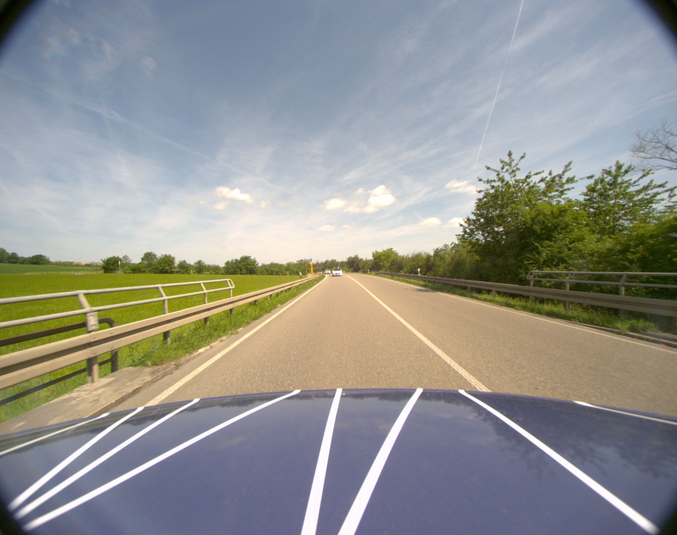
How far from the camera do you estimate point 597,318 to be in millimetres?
8222

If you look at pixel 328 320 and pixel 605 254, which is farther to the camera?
pixel 605 254

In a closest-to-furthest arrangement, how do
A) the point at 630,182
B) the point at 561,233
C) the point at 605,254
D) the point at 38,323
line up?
the point at 605,254, the point at 561,233, the point at 630,182, the point at 38,323

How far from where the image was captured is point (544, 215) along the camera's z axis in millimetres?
10675

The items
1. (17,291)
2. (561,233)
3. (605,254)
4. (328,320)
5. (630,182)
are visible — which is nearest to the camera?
(328,320)

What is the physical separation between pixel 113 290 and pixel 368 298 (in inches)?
1338

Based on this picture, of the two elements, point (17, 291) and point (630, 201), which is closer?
point (630, 201)

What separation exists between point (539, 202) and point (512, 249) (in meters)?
2.74

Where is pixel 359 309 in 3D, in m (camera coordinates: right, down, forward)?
(0.75, 1.54, 9.34)

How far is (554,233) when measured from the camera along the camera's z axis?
10.4 metres

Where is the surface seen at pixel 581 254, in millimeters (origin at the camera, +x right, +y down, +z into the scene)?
(9860, -621, 9699)

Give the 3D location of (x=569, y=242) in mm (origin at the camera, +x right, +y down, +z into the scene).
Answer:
(9143, -1123, 9464)

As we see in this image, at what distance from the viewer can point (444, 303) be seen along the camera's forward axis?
1060 cm

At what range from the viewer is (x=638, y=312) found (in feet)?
17.1

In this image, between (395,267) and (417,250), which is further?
(395,267)

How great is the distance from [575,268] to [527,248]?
253 cm

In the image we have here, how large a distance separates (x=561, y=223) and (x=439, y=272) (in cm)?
1186

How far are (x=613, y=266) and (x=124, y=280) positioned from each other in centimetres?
6264

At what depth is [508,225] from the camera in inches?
477

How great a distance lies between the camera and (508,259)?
40.4 ft

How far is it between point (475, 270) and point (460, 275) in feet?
12.7

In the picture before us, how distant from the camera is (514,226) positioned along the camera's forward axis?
12958 millimetres

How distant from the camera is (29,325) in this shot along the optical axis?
13.3 meters
